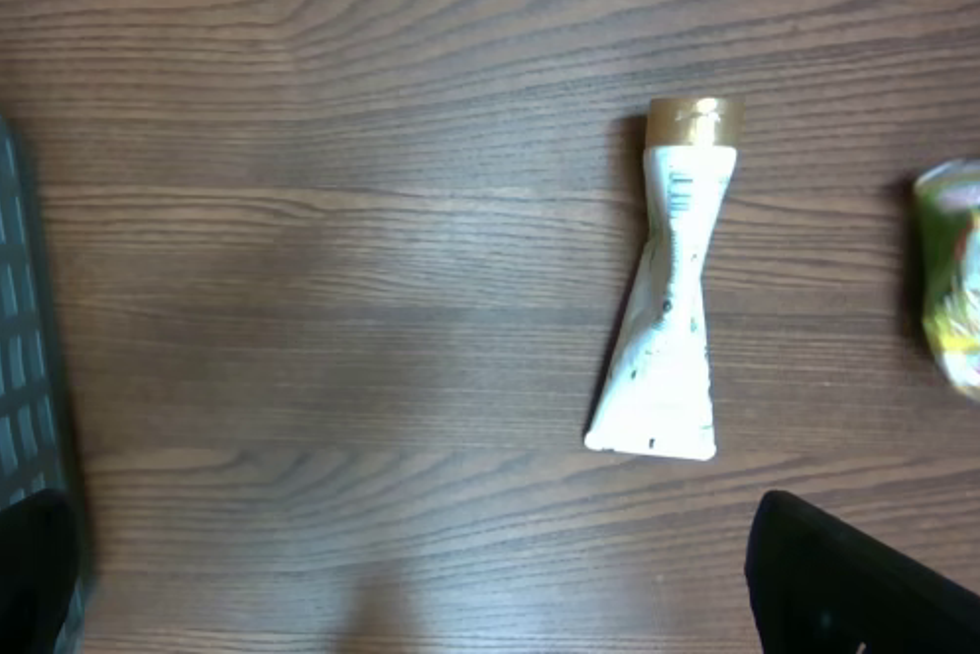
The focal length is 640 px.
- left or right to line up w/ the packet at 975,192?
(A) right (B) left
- A
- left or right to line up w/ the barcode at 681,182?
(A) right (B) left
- A
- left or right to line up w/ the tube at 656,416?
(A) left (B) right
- B
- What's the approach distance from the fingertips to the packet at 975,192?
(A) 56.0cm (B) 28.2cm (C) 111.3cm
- B
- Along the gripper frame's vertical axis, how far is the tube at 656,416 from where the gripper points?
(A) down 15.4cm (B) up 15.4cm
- A
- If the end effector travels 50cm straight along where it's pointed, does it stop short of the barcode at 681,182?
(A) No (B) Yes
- A
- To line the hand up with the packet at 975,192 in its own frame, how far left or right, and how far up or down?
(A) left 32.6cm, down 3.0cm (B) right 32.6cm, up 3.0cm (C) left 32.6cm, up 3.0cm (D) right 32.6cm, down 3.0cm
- D
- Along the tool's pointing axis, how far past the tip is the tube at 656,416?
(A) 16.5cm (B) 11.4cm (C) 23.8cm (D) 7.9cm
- C
